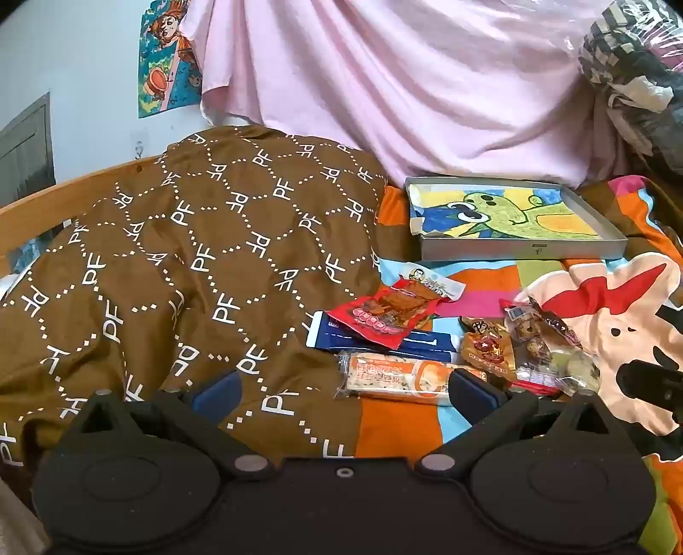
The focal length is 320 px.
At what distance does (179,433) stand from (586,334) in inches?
16.31

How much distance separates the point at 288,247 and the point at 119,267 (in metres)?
0.20

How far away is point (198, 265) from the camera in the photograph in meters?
0.34

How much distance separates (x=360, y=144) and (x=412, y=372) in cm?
47.0

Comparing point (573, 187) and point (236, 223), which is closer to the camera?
point (236, 223)

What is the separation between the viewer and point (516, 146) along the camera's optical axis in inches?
21.65

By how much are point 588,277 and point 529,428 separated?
392 millimetres

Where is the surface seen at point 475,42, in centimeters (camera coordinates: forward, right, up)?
(46.2, 27.0, 51.8)

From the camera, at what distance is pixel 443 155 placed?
55.5 centimetres

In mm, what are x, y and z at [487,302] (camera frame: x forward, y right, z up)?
(361, 173, -10)

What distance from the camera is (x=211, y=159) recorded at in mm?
419

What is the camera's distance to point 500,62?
19.02 inches

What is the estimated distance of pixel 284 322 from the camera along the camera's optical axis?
12.28 inches

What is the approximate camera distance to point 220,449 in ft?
0.21

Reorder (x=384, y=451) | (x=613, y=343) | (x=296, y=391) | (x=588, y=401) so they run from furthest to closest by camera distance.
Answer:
(x=613, y=343), (x=296, y=391), (x=384, y=451), (x=588, y=401)

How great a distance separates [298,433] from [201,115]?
0.74 meters

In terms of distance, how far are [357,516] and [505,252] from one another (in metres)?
0.41

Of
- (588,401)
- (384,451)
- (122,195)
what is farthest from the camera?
(122,195)

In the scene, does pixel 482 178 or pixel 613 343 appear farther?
pixel 482 178

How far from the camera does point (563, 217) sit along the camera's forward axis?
0.49 meters

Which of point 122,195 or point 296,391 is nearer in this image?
point 296,391

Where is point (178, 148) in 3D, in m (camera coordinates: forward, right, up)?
(0.430, -0.270, 0.236)

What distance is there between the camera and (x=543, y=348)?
0.28m
